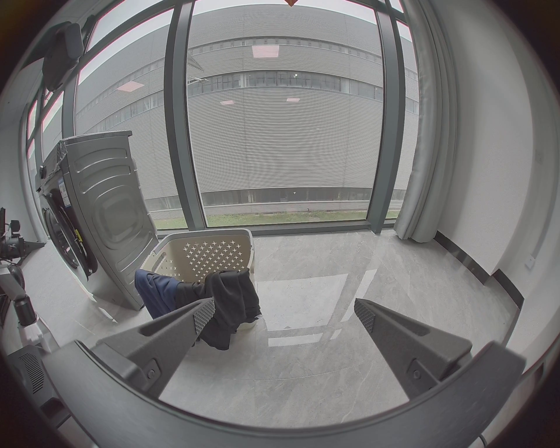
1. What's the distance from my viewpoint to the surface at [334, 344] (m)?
0.483 m
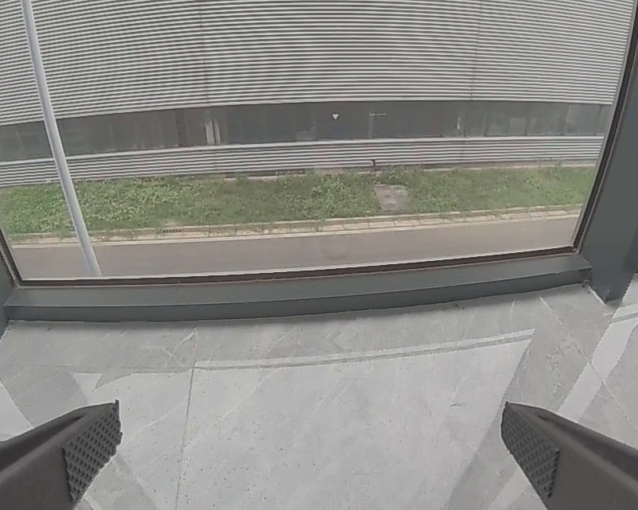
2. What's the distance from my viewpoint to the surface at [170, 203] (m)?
0.815 m
